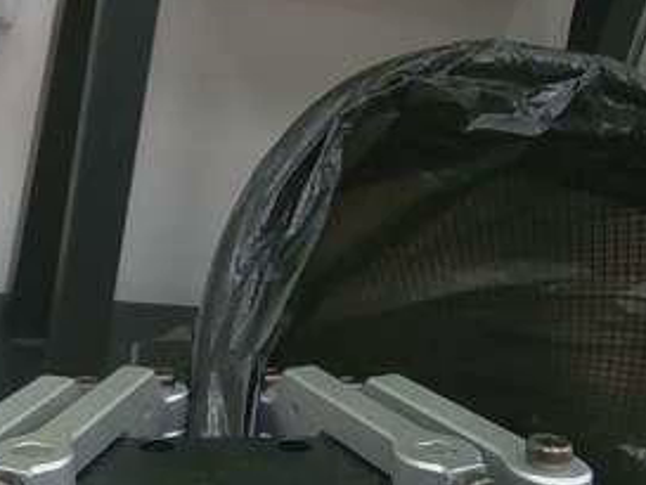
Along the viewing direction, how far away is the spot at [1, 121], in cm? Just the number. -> 87.5
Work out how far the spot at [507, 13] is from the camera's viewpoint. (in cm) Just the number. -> 102.5
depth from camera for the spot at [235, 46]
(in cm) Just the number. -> 92.9
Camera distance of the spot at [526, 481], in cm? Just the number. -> 15.0
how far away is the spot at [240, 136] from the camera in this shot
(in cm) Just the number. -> 97.1
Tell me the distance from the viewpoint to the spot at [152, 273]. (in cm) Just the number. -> 99.7
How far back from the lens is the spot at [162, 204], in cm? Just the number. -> 97.0
